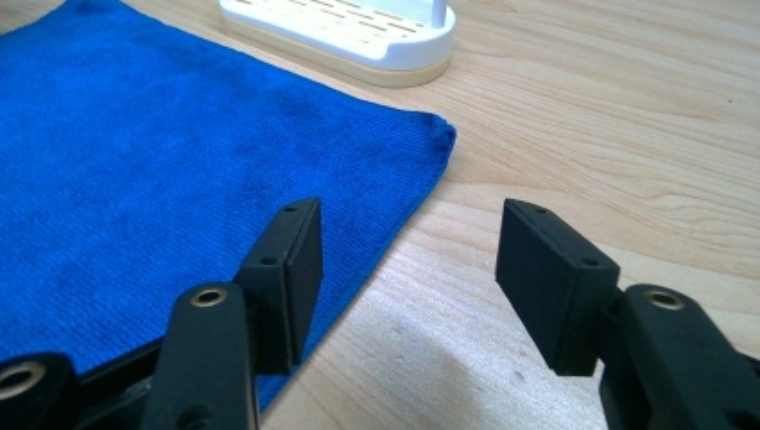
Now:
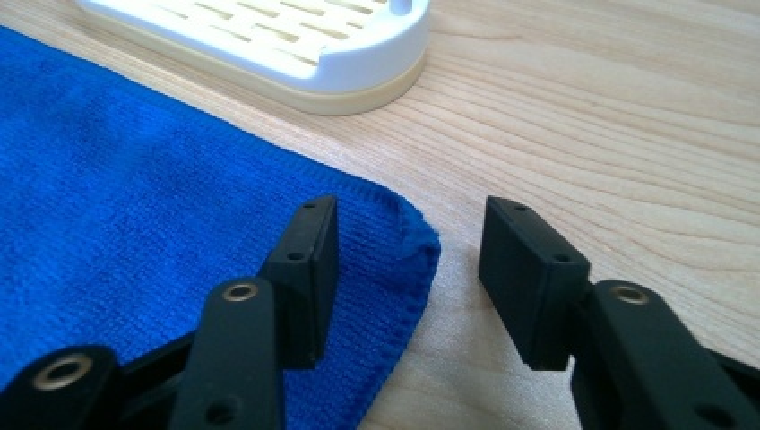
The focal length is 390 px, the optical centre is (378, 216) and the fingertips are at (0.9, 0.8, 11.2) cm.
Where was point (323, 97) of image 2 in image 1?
[386, 73]
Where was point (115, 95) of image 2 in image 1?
[250, 66]
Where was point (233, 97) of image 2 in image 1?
[325, 74]
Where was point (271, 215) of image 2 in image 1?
[353, 129]
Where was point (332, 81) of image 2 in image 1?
[393, 62]
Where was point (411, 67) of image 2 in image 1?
[442, 60]
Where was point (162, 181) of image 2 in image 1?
[286, 107]
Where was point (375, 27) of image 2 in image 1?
[422, 33]
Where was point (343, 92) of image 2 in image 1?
[399, 70]
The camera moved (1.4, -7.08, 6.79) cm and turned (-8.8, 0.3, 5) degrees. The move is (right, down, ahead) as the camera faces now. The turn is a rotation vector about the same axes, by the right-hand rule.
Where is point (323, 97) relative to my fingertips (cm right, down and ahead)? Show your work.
Same point in image 1: (386, 73)
Lens distortion: small
With the camera's turn undone = (386, 73) rotated by (8.8, -0.3, -5) degrees = (368, 0)
Parallax in y = 0 - 97 = -97 px
Pixels from centre = 0 - 216 = -216 px
Depth = (focal length · move down - pixels from centre · move ahead) / parallax = (390 · (-7.08) - (-216) · 6.79) / (-97) = (-2761.2 - (-1466.64)) / (-97) = -1294.56 / (-97) = 13.3 cm
Right of the camera = (x - centre x) · depth / focal length = (323 - 378) · 13.3 / 390 = -1.9 cm
Down from the camera = (y - centre y) · depth / focal length = (97 - 216) · 13.3 / 390 = -4.1 cm
Offset = (right, down, depth) - fingertips = (-1.9, -4.1, 13.3) - (0.9, 0.8, 11.2) = (-2.8, -4.9, 2.1) cm
Between the fingers? no
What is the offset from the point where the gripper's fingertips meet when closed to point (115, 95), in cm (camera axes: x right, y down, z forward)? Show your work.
Same point in image 1: (250, 66)
Lens distortion: small
With the camera's turn undone = (250, 66) rotated by (8.8, -0.3, -5) degrees = (222, 5)
Parallax in x = 222 - 115 = 107 px
Pixels from centre = 222 - 378 = -156 px
Depth = (focal length · move right - pixels from centre · move ahead) / parallax = (390 · 1.4 - (-156) · 6.79) / 107 = (546 - (-1059.24)) / 107 = 1605.24 / 107 = 15.0 cm
Right of the camera = (x - centre x) · depth / focal length = (115 - 378) · 15.0 / 390 = -10.1 cm
Down from the camera = (y - centre y) · depth / focal length = (95 - 216) · 15.0 / 390 = -4.7 cm
Offset = (right, down, depth) - fingertips = (-10.1, -4.7, 15.0) - (0.9, 0.8, 11.2) = (-11.0, -5.5, 3.8) cm
Between the fingers? no
